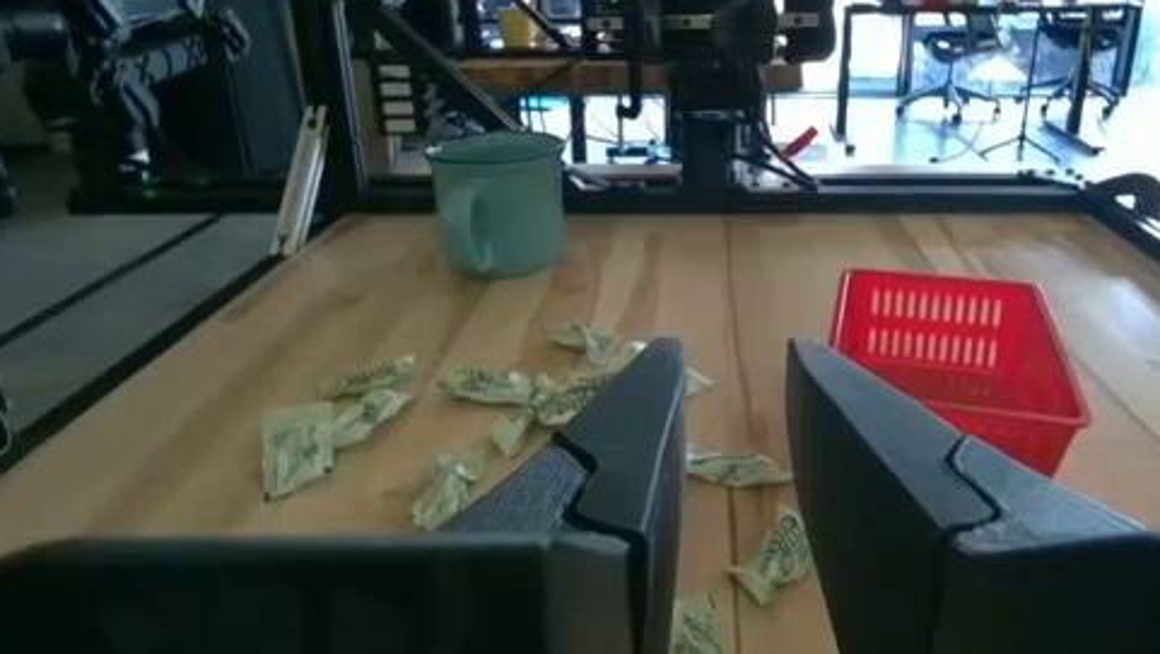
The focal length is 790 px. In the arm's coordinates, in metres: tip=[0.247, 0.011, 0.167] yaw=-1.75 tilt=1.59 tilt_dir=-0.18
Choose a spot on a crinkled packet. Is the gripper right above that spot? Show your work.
Crinkled packet: pixel (300, 428)
Spot straight below the gripper: below the picture
Offset right in the picture ~ -0.219 m
Offset up in the picture ~ 0.258 m
Picture right, in the arm's axes = (cos(yaw), sin(yaw)) = (cos(-1.75), sin(-1.75)) = (-0.178, -0.984)
Picture up, in the arm's axes = (-sin(yaw), cos(yaw)) = (0.984, -0.178)
Move = offset right * picture right + offset up * picture up = -0.219 * (-0.178, -0.984) + 0.258 * (0.984, -0.178) = (0.293, 0.170) m
Target = tip + move = (0.247, 0.011) + (0.293, 0.170) = (0.540, 0.181) m
Distance to move = sqrt(0.293**2 + 0.170**2) = 0.339 m
Lined up (within 0.02 m)? 0.339 >= 0.02, so no
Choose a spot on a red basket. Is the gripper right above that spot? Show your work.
Red basket: pixel (953, 336)
Spot straight below the gripper: below the picture
Offset right in the picture ~ 0.145 m
Offset up in the picture ~ 0.330 m
Picture right, in the arm's axes = (cos(yaw), sin(yaw)) = (cos(-1.75), sin(-1.75)) = (-0.178, -0.984)
Picture up, in the arm's axes = (-sin(yaw), cos(yaw)) = (0.984, -0.178)
Move = offset right * picture right + offset up * picture up = 0.145 * (-0.178, -0.984) + 0.330 * (0.984, -0.178) = (0.299, -0.201) m
Target = tip + move = (0.247, 0.011) + (0.299, -0.201) = (0.546, -0.190) m
Distance to move = sqrt(0.299**2 + (-0.201)**2) = 0.360 m
Lined up (within 0.02 m)? 0.360 >= 0.02, so no
